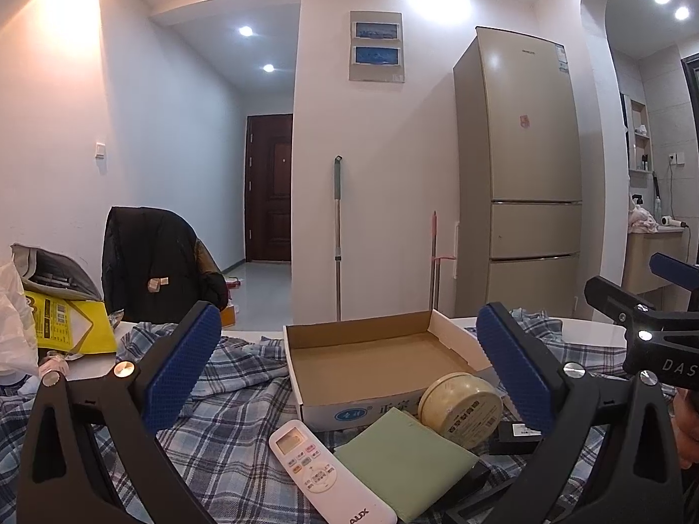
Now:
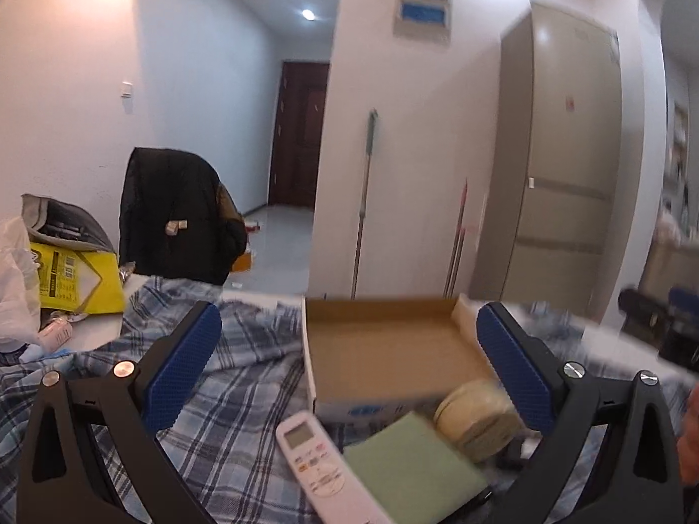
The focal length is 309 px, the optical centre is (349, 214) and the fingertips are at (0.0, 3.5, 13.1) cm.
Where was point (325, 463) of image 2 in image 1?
[317, 461]
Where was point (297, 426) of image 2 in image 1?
[288, 433]
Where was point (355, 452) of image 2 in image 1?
[345, 449]
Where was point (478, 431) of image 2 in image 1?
[460, 415]
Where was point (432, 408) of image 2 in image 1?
[415, 404]
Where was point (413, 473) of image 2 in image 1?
[403, 459]
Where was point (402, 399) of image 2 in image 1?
[386, 401]
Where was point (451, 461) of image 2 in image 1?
[440, 447]
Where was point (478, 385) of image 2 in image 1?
[456, 376]
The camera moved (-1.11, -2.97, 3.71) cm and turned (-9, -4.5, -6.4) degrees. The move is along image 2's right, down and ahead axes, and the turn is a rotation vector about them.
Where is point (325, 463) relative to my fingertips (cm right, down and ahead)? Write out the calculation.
In image 1: (317, 461)
Lens distortion: too large to triangulate
Depth by eye ≈ 17.8 cm
Right of the camera ≈ -1.8 cm
Down from the camera ≈ 19.0 cm
Offset = (right, down, depth) - fingertips = (-1.8, 19.0, 17.8) - (0.0, 3.5, 13.1) = (-1.8, 15.5, 4.7) cm
Would closing now pinch that exact spot? no
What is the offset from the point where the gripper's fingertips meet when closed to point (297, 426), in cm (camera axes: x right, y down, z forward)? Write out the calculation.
In image 1: (288, 433)
Lens distortion: significant, but it mostly cancels in the depth
Corrected for the turn = (288, 433) rotated by (9, 4.5, 6.4) degrees = (298, 359)
Disparity in y = 359 - 426 = -67 px
Pixels from centre = 359 - 214 = 145 px
Depth = (focal length · move down - pixels from centre · move ahead) / disparity = (309 · (-2.97) - 145 · 3.71) / (-67) = (-917.73 - 537.95) / (-67) = -1455.68 / (-67) = 21.7 cm
Right of the camera ≈ -4.5 cm
Down from the camera ≈ 18.3 cm
Offset = (right, down, depth) - fingertips = (-4.5, 18.3, 21.7) - (0.0, 3.5, 13.1) = (-4.5, 14.8, 8.6) cm
Would closing now pinch that exact spot? no
